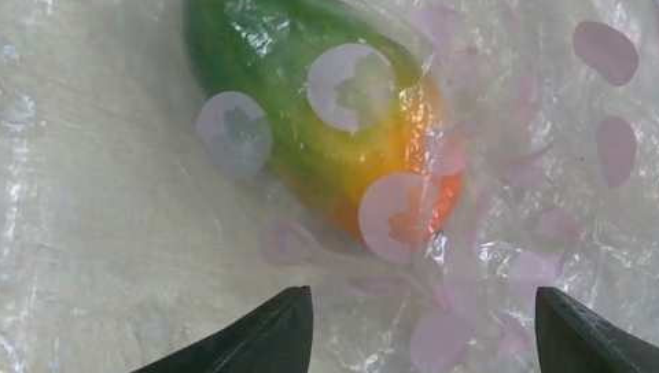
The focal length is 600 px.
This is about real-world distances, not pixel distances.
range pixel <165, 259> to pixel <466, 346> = 12.1 cm.
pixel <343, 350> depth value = 23.9 cm.
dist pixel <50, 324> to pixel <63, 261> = 2.2 cm.
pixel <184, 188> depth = 23.1 cm.
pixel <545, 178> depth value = 22.6 cm.
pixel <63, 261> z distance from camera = 22.7 cm.
